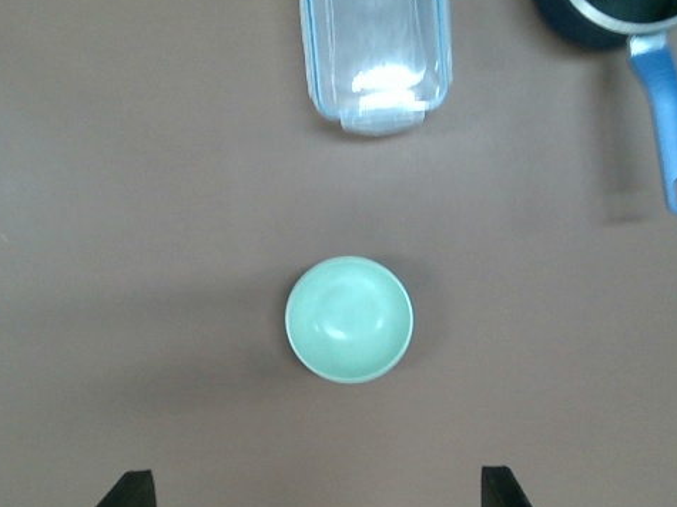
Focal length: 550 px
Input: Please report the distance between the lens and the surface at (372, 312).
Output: 608 millimeters
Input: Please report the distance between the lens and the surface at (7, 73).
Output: 606 millimeters
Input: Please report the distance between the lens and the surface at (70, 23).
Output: 599 millimeters
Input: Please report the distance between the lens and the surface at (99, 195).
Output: 617 millimeters
